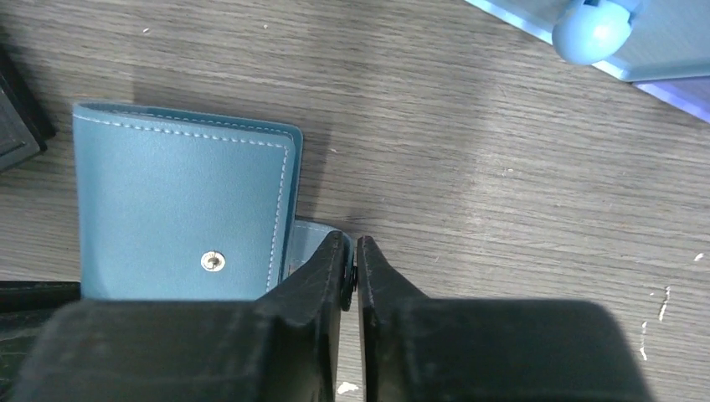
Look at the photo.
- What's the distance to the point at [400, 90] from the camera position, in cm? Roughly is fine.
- 14 cm
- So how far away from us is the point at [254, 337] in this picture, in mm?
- 39 mm
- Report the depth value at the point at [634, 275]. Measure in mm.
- 161 mm
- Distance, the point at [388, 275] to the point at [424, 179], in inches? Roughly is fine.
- 3 in
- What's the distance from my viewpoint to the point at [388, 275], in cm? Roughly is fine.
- 10 cm
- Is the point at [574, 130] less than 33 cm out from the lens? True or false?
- true
